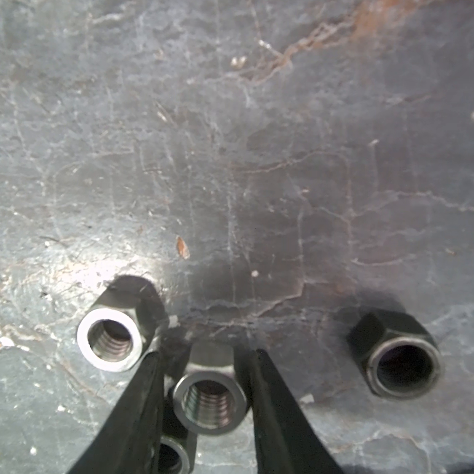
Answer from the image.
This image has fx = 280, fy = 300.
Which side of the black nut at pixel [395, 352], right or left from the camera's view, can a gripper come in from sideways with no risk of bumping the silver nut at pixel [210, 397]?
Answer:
right
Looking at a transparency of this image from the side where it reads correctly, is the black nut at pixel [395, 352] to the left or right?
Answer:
right
